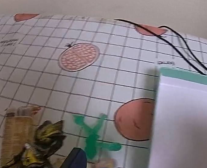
Question: How far does point [31, 59] sit from point [162, 154] (cm)?
Answer: ~25.7cm.

Question: Distance between point [38, 93] and point [205, 80] please
Give it in cm.
Answer: ~24.4cm.

Question: At what distance from the camera does point [162, 154] appear (cm)?
Answer: ~19.8cm.

Question: What's the range from the camera to point [31, 59] (cm)?
Answer: ~30.9cm.

Question: From the camera, how far is point [38, 93] (cm)?
Answer: ~26.3cm.

